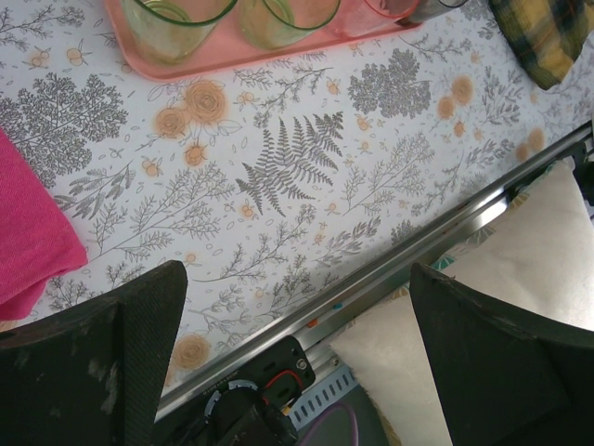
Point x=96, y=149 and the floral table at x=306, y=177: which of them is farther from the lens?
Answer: The floral table at x=306, y=177 lies farther out.
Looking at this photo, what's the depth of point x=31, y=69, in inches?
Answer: The camera is 12.4 inches from point x=31, y=69.
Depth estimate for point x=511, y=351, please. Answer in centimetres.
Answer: Looks like 7.8 centimetres.
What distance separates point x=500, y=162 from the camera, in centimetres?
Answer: Estimated at 56.1 centimetres.
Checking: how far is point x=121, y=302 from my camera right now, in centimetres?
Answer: About 9.7 centimetres.
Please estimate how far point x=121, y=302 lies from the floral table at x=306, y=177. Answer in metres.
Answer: Best guess: 0.348 metres.
